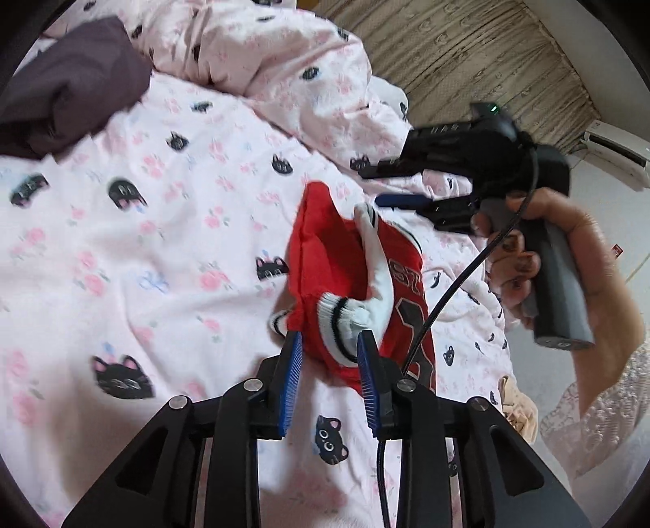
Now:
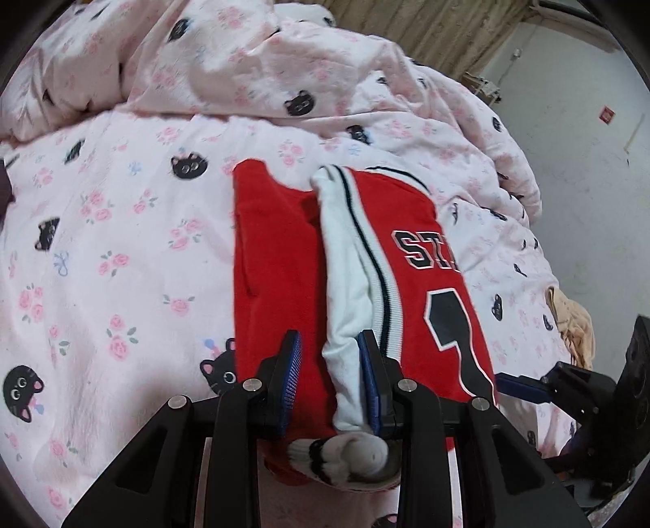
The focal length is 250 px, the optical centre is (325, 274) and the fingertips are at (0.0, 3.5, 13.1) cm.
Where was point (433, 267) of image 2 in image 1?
[408, 287]
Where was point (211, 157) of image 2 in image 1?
[295, 168]
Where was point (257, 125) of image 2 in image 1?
[329, 165]
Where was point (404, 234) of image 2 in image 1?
[396, 263]
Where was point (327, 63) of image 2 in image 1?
[388, 144]
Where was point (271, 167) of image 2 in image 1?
[331, 193]
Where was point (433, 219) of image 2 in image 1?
[418, 267]
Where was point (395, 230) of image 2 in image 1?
[391, 258]
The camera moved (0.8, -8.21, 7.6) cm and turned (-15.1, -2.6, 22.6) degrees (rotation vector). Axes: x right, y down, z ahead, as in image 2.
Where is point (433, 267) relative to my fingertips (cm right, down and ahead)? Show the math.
In image 1: (408, 287)
Lens distortion: small
With the camera's turn undone = (408, 287) rotated by (15.1, 2.6, -22.6) degrees = (409, 184)
Shift in y = 184 - 267 = -83 px
Pixels from centre = 184 - 274 = -90 px
Depth = (focal length * move down - pixels from centre * move ahead) / shift = (250 * (-8.21) - (-90) * 7.6) / (-83) = (-2052.5 - (-684)) / (-83) = -1368.5 / (-83) = 16.5 cm
Right of the camera: about 7.6 cm
Down from the camera: about -0.5 cm
From the fingertips = (right, down, depth) - fingertips = (7.6, -0.5, 16.5) - (0.0, 3.5, 13.1) = (7.6, -4.0, 3.4) cm
Between the fingers? no
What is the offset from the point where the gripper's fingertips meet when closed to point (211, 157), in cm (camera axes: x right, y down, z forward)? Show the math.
In image 1: (295, 168)
Lens distortion: too large to triangulate
Depth: about 17.6 cm
Right of the camera: about -9.6 cm
Down from the camera: about -9.7 cm
From the fingertips = (right, down, depth) - fingertips = (-9.6, -9.7, 17.6) - (0.0, 3.5, 13.1) = (-9.6, -13.2, 4.5) cm
Between the fingers? no
